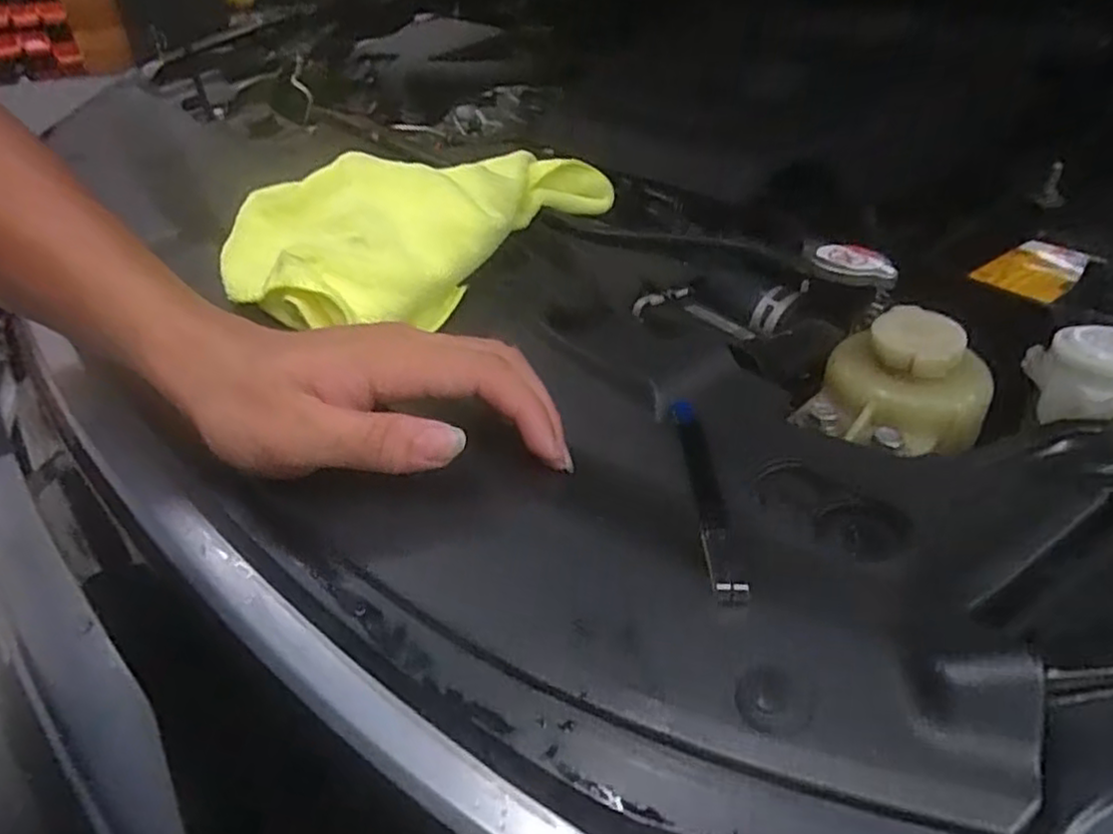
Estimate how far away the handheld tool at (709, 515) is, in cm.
28.4
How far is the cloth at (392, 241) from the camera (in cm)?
47.7
